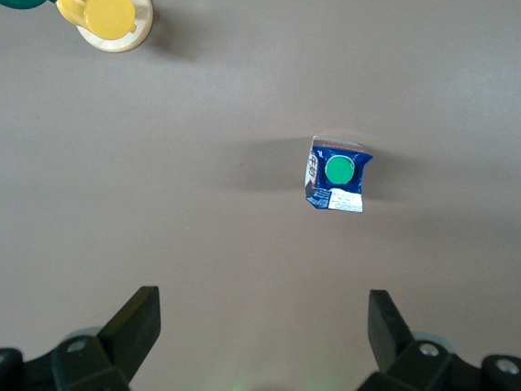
Input: The green cap at pixel (340, 166): how wide? Use centimeters. Leave out the unit.
Output: 3.3
